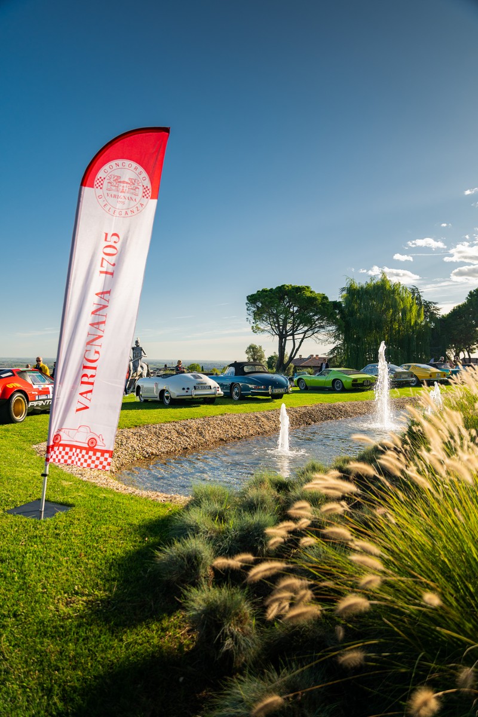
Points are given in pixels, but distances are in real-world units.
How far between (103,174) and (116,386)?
7.51 ft

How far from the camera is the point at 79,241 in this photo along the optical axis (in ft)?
14.7

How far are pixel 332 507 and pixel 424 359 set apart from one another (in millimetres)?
36033

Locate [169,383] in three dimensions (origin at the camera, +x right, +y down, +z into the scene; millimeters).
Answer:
(-2632, 938, 16094)

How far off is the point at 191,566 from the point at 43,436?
704 cm

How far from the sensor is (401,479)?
5.00m

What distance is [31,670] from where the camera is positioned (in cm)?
243

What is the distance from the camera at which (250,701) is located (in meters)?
1.93

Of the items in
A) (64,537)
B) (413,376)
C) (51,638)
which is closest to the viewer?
(51,638)

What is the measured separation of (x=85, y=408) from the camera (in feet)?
14.8

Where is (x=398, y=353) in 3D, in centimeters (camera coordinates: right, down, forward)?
(1306, -42, 3478)

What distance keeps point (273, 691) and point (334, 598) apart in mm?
889

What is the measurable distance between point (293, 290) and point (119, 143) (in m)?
40.0

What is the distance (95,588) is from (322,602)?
168 cm

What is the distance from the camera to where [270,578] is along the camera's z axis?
128 inches

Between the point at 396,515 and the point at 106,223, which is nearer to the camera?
the point at 396,515

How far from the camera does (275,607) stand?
2.04 metres

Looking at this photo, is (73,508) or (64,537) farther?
(73,508)

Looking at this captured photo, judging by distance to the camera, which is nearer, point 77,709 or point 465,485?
point 77,709

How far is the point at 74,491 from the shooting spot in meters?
5.64

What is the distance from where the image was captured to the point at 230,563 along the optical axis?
7.55ft

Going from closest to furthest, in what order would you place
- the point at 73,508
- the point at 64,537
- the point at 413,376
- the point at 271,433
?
the point at 64,537
the point at 73,508
the point at 271,433
the point at 413,376

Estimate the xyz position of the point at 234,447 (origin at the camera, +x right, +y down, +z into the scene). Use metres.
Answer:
(-0.11, 2.28, 10.88)
